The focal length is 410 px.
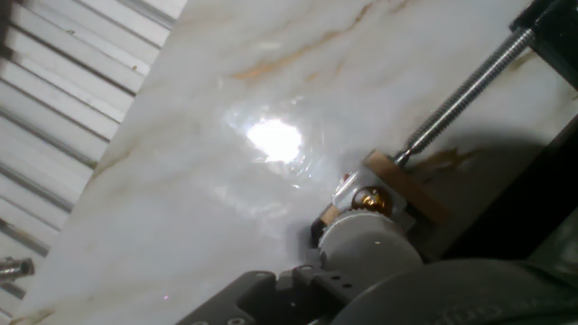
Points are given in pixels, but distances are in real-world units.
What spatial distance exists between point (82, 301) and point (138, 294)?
0.164 ft

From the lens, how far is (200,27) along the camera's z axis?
34.3 centimetres

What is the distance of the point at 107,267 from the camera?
1.154ft

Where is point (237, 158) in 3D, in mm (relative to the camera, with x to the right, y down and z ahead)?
(-48, -5, 344)

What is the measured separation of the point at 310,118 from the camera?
339 millimetres

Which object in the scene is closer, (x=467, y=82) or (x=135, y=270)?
(x=467, y=82)

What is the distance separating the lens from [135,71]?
1.143 feet

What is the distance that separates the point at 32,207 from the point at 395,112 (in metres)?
0.321

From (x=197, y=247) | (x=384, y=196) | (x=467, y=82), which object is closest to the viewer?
(x=384, y=196)

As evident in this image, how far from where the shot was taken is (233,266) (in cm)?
34.5

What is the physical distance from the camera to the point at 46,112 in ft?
1.158

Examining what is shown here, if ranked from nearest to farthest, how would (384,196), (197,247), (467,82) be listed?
1. (384,196)
2. (467,82)
3. (197,247)

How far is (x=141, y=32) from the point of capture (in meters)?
0.347

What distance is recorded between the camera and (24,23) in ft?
1.152

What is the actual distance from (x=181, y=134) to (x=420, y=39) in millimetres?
212

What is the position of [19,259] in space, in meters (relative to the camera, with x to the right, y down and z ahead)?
(-0.236, 0.082, 0.351)

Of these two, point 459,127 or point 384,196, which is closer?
point 384,196

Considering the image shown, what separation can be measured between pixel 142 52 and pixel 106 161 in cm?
9.7

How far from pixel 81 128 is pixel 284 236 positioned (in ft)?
0.647

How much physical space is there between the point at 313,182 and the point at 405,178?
0.075 meters

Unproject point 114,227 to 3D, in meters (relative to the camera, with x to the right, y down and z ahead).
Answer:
(-0.154, 0.054, 0.351)

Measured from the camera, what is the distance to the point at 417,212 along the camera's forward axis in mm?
338
